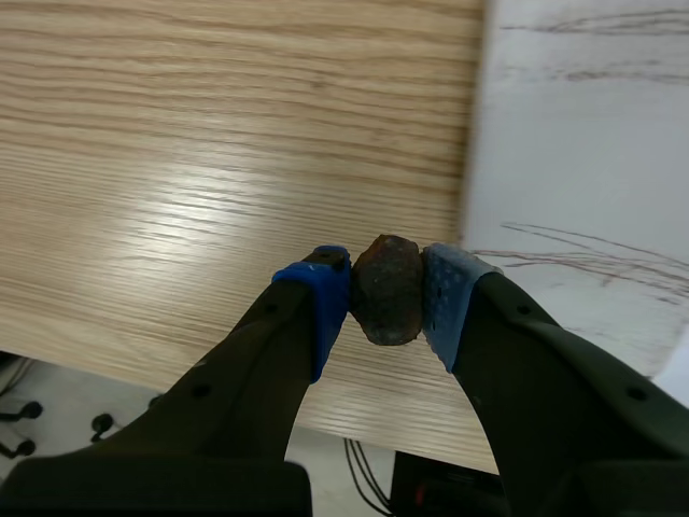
Prompt: Judging from the image, how far is pixel (25, 259) from the dark brown mineral near (388, 307), in mm? A rough figure will do. It may not be in the frame, in which case answer "none".
Response: 173

Prompt: For this photo, is pixel (354, 254) or pixel (654, 437) closer to the camera?
Response: pixel (654, 437)

Prompt: Tell me how far into the scene pixel (213, 147) sits, measured from the camera. Answer in mm. A rough figure will do.
Response: 135

